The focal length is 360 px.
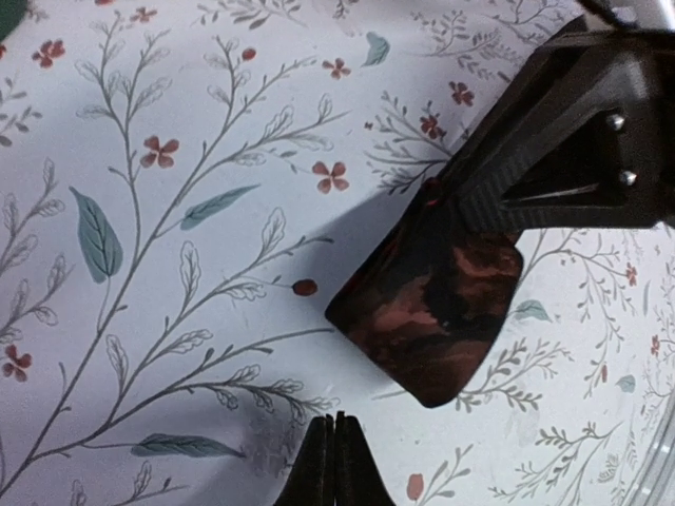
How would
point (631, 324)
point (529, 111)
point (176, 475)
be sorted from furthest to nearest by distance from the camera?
point (631, 324)
point (529, 111)
point (176, 475)

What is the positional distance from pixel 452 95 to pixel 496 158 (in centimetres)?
7.1

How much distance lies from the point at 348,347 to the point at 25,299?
11.0 centimetres

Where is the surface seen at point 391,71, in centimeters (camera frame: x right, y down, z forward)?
(2.7, -8.3, 15.5)

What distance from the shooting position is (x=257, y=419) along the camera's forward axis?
101 mm

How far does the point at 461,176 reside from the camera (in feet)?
0.401

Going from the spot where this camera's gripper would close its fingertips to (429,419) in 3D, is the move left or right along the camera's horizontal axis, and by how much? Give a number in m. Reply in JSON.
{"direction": "right", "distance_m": 0.035}

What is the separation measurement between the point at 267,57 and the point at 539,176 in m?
0.120

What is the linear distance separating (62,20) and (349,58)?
5.44 inches

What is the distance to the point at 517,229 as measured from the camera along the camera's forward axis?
0.121m

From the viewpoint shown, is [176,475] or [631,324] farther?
[631,324]

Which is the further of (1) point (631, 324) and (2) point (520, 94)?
(1) point (631, 324)

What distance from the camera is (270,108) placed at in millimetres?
129

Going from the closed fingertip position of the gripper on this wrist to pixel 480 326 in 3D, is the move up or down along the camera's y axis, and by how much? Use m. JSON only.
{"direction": "up", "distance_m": 0.029}

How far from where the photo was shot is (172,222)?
0.354 feet

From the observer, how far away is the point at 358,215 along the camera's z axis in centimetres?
12.9

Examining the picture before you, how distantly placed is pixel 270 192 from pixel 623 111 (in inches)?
4.89

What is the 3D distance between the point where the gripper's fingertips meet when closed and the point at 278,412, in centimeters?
2.0

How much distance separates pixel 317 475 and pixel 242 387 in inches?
1.80

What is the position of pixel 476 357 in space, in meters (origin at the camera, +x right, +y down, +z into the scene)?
(0.039, 0.030, 0.091)

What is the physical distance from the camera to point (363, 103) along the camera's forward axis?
143 mm

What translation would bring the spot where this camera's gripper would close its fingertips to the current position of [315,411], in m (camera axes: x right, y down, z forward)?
(-0.006, 0.001, 0.014)

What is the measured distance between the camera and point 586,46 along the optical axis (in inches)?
3.73

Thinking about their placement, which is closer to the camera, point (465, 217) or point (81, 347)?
point (81, 347)

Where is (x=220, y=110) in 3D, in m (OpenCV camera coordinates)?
(-0.042, -0.051, 0.123)

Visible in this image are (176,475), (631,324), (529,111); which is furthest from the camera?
(631,324)

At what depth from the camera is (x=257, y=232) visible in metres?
0.116
